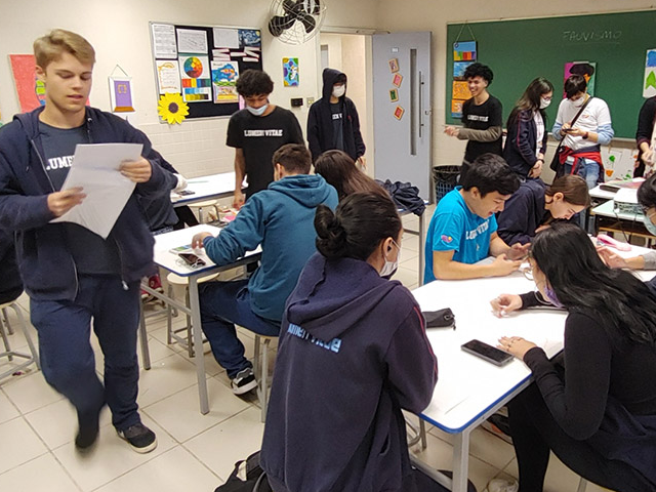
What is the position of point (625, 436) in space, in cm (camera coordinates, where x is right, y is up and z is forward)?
(83, -53, 144)

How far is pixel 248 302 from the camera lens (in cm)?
271

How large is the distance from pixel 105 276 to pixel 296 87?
14.5 ft

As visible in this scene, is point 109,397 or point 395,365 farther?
point 109,397

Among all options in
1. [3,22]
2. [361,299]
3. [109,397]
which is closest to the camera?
[361,299]

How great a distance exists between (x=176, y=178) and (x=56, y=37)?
69 cm

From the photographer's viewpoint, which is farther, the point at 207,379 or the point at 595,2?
the point at 595,2

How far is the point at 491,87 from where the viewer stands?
19.5 ft

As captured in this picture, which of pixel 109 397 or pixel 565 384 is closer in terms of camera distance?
pixel 565 384

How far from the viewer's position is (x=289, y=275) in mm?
2463

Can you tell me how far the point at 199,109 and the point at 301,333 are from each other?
4.55m

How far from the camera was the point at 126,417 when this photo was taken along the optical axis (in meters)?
2.66

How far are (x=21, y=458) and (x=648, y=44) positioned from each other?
5.38m

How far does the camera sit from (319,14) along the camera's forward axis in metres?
5.49

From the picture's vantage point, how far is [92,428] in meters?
2.36

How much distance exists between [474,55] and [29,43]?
14.0 ft

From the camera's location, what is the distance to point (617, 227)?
3.45m

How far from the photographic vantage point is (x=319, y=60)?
636cm

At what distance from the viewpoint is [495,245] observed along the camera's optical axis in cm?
266

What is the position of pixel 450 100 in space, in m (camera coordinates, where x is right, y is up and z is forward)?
(1.50, 1.76, 6.30)

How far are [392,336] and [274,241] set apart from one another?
121 cm

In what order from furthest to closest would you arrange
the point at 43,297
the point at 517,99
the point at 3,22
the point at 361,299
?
the point at 517,99
the point at 3,22
the point at 43,297
the point at 361,299

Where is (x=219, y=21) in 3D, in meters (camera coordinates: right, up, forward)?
(-1.03, 2.23, 5.43)
